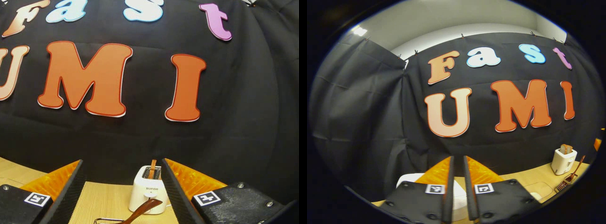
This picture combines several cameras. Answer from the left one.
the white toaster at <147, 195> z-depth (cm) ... 38.2
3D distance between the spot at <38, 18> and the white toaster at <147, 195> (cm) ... 96.6
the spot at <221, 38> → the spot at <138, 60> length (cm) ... 48.4
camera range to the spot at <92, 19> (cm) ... 51.6
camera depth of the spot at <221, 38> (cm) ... 64.3
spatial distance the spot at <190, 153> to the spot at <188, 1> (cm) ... 90.9
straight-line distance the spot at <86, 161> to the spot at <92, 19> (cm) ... 71.5
